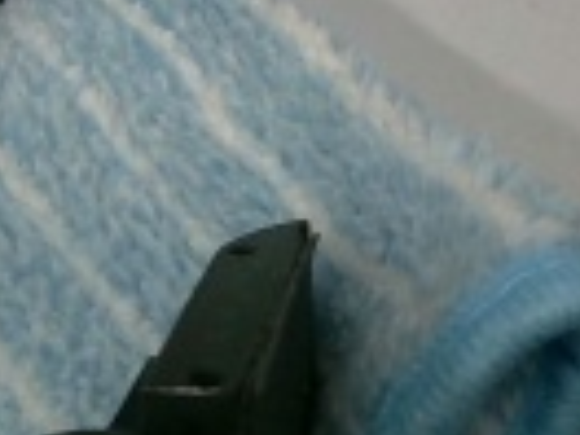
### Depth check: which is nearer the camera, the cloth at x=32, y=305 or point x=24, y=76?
the cloth at x=32, y=305

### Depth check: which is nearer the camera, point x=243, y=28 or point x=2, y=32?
point x=243, y=28

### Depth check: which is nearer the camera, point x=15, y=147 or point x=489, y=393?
point x=489, y=393

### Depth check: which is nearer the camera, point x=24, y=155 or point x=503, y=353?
point x=503, y=353

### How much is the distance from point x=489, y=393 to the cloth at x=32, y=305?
6.2 cm

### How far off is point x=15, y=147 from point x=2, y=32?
2.5 cm

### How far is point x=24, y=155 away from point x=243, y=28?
3.5 cm

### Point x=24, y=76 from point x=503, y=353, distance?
9.1 cm

